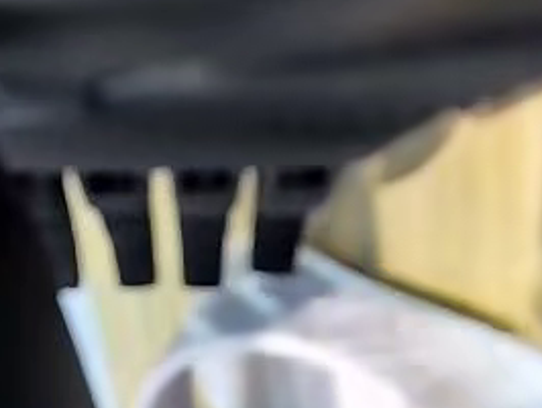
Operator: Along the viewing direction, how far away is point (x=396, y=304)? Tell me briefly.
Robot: Roughly 15.2 centimeters.
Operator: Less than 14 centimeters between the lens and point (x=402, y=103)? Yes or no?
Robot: yes
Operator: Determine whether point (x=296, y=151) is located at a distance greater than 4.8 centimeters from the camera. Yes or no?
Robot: yes
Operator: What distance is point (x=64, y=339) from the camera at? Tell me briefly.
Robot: Around 6.6 centimeters.
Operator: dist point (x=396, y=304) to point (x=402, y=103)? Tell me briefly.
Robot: Just about 9.7 centimeters.
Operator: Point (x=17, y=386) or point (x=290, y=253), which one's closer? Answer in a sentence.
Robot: Point (x=17, y=386) is closest.
